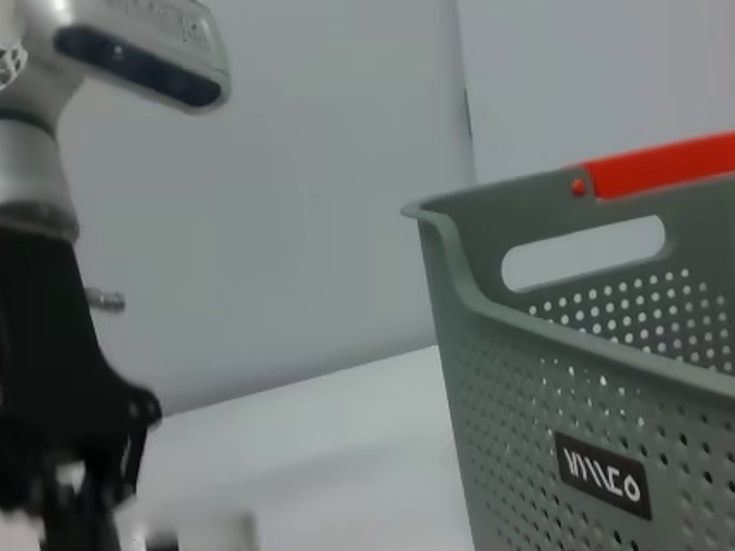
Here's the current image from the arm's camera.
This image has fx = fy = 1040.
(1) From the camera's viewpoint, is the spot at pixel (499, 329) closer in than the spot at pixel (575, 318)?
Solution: yes
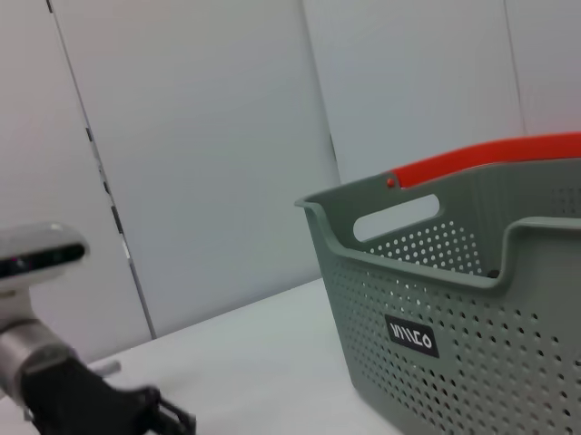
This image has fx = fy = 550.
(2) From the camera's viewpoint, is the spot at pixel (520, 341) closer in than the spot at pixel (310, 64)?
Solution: yes
